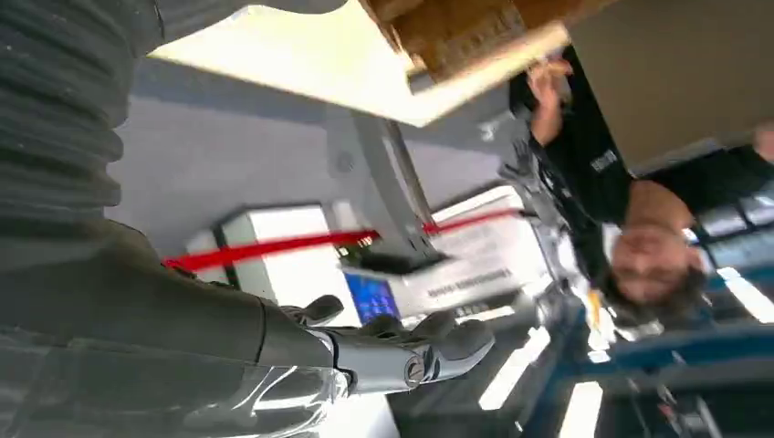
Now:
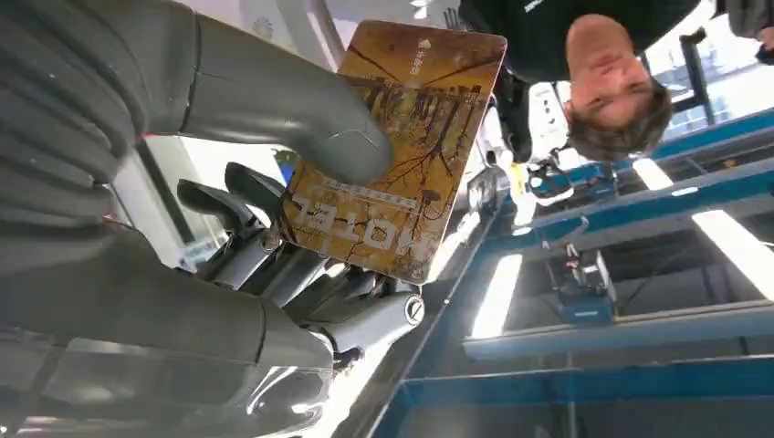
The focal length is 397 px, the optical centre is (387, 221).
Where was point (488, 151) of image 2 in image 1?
[561, 277]
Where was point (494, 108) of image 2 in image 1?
[567, 235]
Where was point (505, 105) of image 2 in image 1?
[579, 230]
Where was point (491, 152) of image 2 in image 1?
[564, 279]
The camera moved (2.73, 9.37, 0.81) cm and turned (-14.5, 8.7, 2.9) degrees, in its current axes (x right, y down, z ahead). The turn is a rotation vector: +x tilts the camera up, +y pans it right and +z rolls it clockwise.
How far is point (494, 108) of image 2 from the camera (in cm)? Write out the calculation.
In image 1: (567, 235)
Lens distortion: small
Corrected for the turn = (567, 235) rotated by (14.5, -8.7, -2.9) degrees = (500, 128)
Shift in y = 128 - 108 = 20 px
Pixels from centre = 128 - 221 = -93 px
Depth = (focal length * move down - pixels from centre * move ahead) / shift = (397 * 9.37 - (-93) * 0.81) / 20 = (3719.89 - (-75.33)) / 20 = 3795.22 / 20 = 189.8 cm
